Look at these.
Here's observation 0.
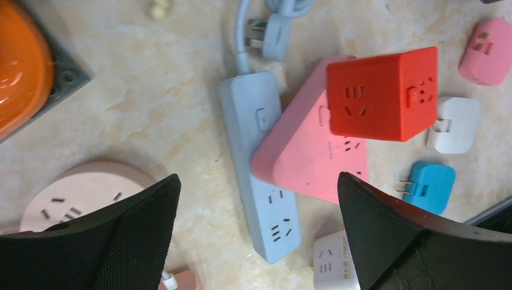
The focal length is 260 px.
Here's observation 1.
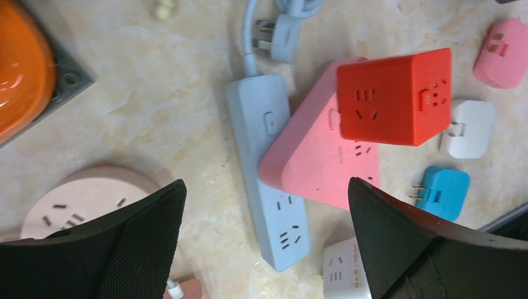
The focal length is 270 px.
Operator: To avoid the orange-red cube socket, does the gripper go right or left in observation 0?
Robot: Left
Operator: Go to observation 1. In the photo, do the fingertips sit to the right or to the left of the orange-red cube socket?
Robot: Left
